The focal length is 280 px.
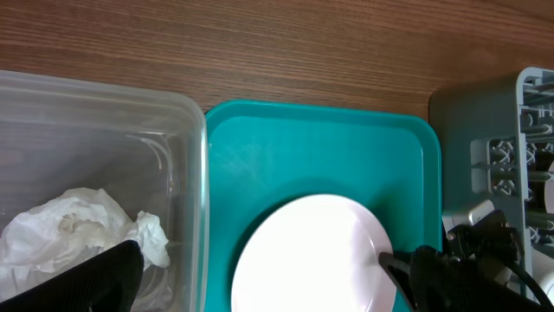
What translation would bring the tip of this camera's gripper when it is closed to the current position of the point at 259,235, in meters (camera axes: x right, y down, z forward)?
(-0.018, 0.046, 0.191)

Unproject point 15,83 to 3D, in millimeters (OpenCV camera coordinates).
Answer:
(-137, -38, 145)

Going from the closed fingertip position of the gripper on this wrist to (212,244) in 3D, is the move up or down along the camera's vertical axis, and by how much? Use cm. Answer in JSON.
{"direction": "down", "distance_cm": 5.2}

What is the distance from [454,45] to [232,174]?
365 millimetres

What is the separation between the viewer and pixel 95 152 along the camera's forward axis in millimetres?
247

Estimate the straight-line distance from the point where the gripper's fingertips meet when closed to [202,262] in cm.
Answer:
10.3

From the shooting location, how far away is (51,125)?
9.30 inches

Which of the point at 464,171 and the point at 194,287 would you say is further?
the point at 464,171

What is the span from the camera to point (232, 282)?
27.9 cm

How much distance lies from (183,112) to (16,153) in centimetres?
16.4

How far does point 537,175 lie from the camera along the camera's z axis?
34.7 centimetres

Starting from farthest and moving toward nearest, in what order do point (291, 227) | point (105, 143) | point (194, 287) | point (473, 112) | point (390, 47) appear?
point (390, 47) > point (473, 112) > point (291, 227) > point (105, 143) > point (194, 287)

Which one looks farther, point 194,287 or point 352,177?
point 352,177

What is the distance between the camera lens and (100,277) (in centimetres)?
7.3

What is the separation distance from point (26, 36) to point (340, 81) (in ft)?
0.999

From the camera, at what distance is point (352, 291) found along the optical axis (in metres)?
0.319

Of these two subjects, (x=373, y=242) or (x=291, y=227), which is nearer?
(x=291, y=227)

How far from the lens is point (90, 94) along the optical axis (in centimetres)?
16.2

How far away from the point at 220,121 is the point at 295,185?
4.10 inches

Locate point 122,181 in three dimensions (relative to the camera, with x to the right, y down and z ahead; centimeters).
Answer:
(-14.0, 2.2, 25.3)

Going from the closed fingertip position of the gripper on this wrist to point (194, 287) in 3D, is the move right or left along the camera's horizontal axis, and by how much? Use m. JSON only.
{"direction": "left", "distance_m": 0.052}

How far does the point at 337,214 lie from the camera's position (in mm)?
317

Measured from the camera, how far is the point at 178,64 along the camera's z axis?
27.6 centimetres

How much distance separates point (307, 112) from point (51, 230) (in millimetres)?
238

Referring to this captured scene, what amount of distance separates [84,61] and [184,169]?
0.429 ft

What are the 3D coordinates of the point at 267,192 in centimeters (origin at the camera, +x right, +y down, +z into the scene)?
(-1.0, 3.7, 29.5)

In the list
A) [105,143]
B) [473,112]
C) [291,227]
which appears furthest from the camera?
[473,112]
